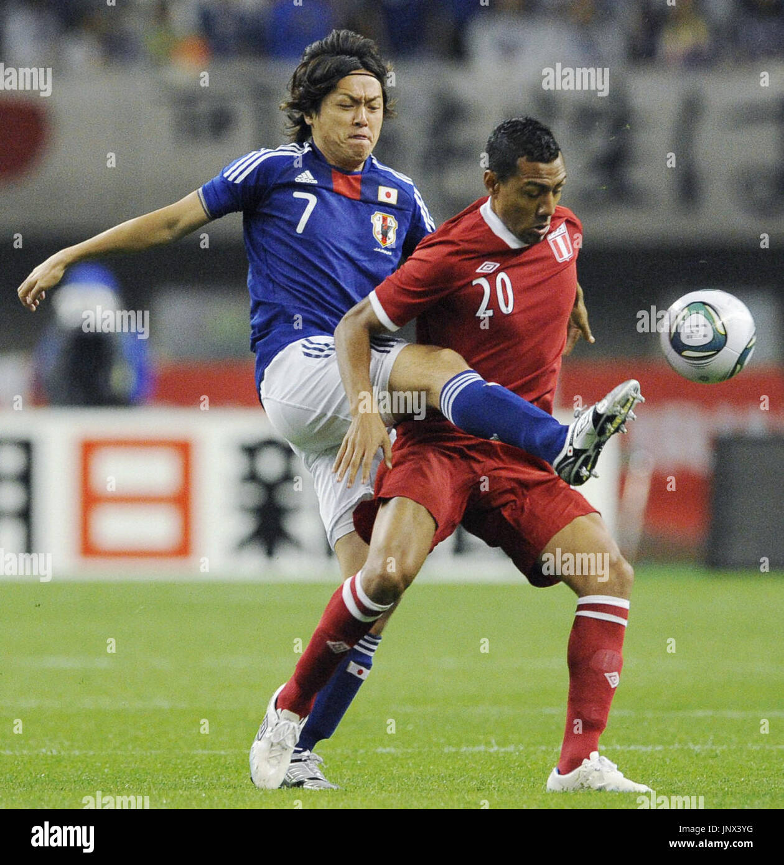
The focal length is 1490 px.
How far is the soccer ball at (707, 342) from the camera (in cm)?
460.2
